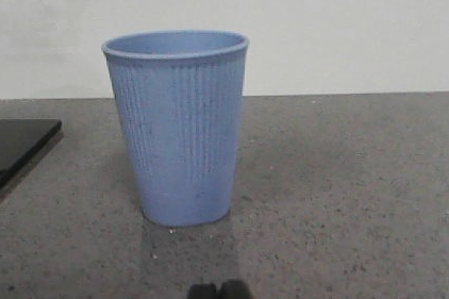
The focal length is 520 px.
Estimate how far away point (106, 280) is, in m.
0.27
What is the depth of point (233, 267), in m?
0.28
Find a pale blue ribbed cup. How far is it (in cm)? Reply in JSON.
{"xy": [178, 127], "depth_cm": 27.0}
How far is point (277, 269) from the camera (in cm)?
27.4
